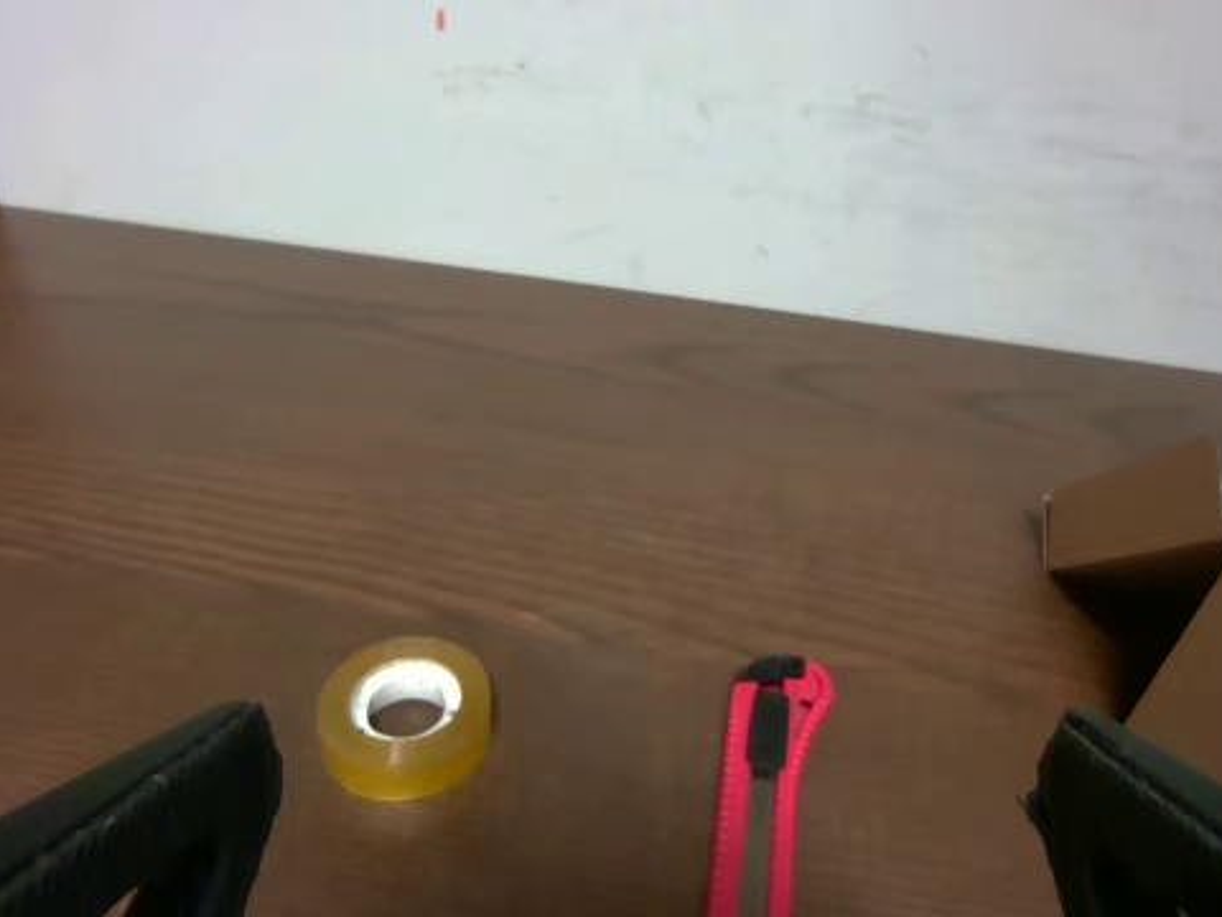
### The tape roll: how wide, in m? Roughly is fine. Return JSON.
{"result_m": 0.05}

